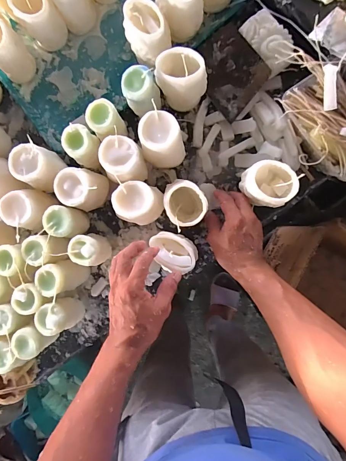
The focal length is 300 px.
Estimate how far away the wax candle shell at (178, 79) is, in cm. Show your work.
Endpoints: (180, 46), (180, 111)
Actual size ≈ 10.6 cm
Size in pixels = 111 - 46 = 65 px
Depth = focal length * actual size / size in pixels = 300 * 10.6 / 65 = 48.9 cm
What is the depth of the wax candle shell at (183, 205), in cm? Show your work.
Endpoints: (172, 182), (197, 224)
Actual size ≈ 8.0 cm
Size in pixels = sqrt((197 - 172)^2 + (224 - 182)^2) = 49 px
Depth = focal length * actual size / size in pixels = 300 * 8.0 / 49 = 49.0 cm
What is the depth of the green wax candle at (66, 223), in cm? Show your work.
Endpoints: (42, 216), (89, 227)
Actual size ≈ 8.4 cm
Size in pixels = sqrt((89 - 42)^2 + (227 - 216)^2) = 48 px
Depth = focal length * actual size / size in pixels = 300 * 8.4 / 48 = 52.5 cm
